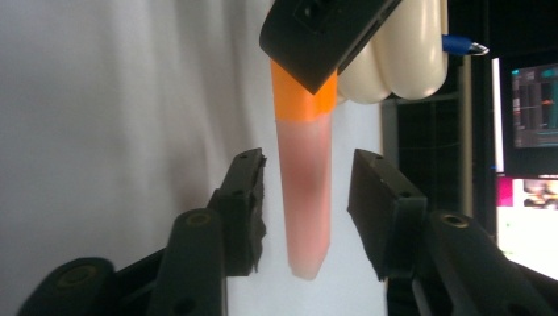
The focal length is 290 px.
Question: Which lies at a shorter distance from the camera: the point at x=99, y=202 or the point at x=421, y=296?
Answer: point at x=421, y=296

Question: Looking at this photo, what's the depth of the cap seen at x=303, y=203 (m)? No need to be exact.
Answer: 0.11

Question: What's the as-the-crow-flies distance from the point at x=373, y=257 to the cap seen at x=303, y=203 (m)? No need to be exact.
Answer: 0.03

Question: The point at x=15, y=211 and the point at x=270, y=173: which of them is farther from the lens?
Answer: point at x=270, y=173

